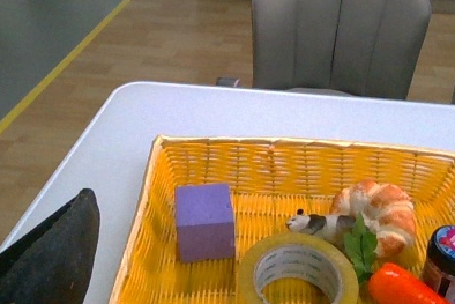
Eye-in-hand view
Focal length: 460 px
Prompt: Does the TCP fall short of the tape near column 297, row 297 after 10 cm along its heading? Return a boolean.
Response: True

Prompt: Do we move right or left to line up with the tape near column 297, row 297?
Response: That's right.

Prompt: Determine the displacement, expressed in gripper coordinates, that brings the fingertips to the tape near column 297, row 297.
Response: Move the gripper 5.2 cm right, 32.3 cm down and 22.8 cm forward.

